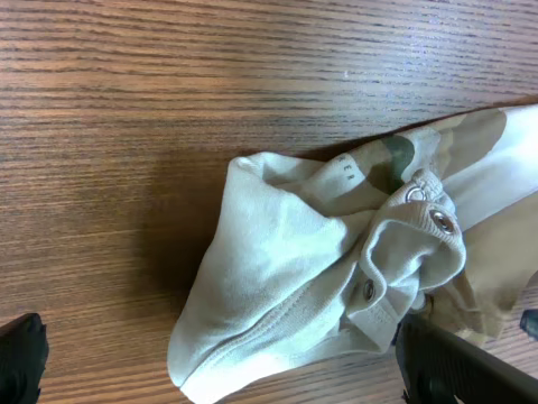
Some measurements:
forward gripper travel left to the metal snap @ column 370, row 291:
2.1 inches.
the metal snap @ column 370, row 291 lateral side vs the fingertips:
Right.
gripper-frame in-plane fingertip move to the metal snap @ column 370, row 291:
Right: 2.5 inches; down: 1.2 inches.
